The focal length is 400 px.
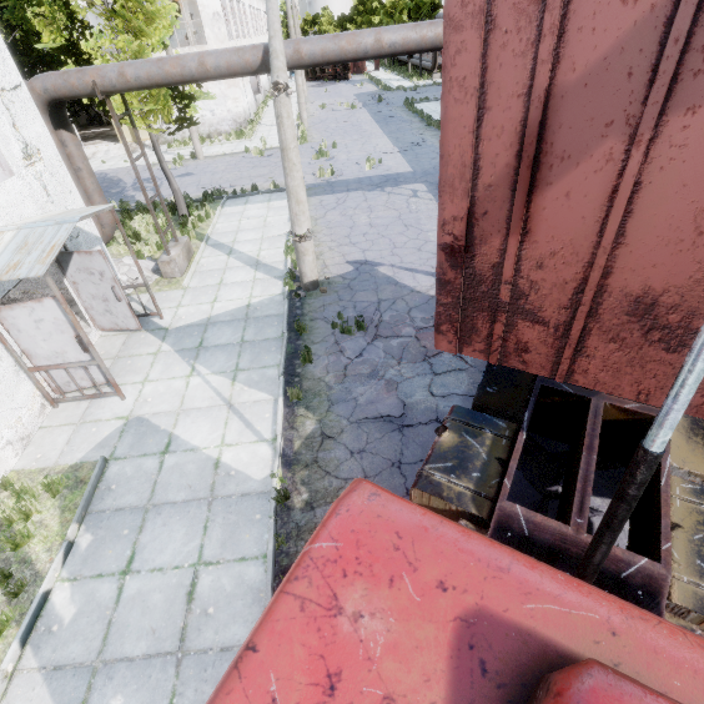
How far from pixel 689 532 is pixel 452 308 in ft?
10.5

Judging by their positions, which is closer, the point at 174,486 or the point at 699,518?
the point at 699,518

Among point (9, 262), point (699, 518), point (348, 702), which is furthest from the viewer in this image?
point (9, 262)

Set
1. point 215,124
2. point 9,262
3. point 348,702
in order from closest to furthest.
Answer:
1. point 348,702
2. point 9,262
3. point 215,124

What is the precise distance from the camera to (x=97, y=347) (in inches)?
378

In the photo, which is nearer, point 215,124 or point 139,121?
point 139,121

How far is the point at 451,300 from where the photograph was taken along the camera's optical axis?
3.16m

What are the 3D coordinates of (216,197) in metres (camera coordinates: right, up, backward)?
(-6.12, 6.94, -17.60)

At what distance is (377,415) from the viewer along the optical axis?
7150 millimetres

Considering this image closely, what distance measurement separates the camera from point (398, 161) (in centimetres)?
1969

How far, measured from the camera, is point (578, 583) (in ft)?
5.43

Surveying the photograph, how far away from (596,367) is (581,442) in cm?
223

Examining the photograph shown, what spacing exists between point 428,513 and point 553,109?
2130 mm

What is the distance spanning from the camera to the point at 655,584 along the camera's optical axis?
3.49 m

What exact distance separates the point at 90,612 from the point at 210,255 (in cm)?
1056

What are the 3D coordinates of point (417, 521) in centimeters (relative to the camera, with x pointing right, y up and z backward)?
(30, -78, -188)

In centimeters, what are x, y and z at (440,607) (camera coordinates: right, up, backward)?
(33, -98, -157)

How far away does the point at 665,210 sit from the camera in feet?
7.05

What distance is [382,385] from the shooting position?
786cm

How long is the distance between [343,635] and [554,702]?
0.70m

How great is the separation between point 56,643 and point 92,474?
7.89 ft

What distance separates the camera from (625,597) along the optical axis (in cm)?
348

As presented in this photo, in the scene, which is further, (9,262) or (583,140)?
(9,262)
